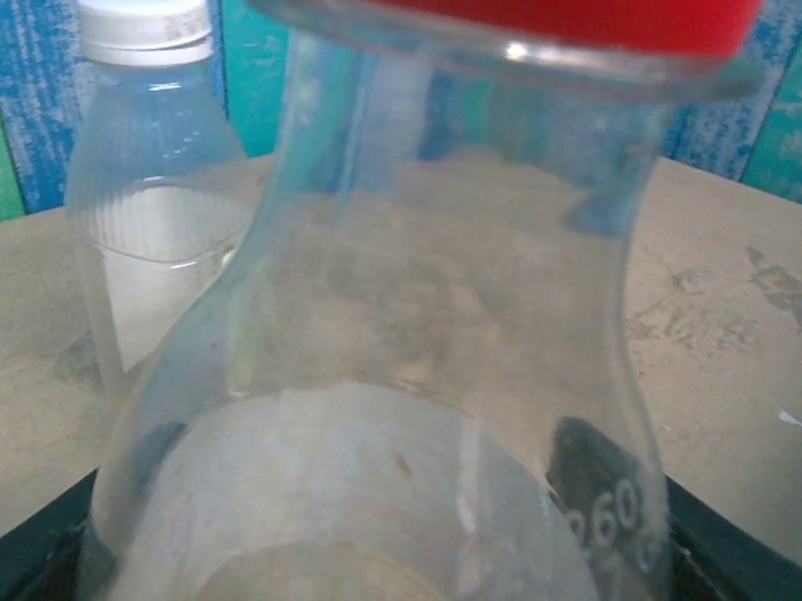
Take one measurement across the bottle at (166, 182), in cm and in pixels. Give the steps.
Real size: about 6.9 cm
Opposite edges: (66, 204), (247, 166)
Apparent size = sqrt((247 - 66)^2 + (204 - 166)^2) = 185 px
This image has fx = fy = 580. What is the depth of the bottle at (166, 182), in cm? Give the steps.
Distance = focal length * real size / apparent size = 580 * 6.9 / 185 = 21.6 cm
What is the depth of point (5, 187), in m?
0.45
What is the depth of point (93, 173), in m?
0.20
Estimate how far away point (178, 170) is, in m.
0.20
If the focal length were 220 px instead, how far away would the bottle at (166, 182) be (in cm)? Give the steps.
Distance = focal length * real size / apparent size = 220 * 6.9 / 185 = 8.2 cm
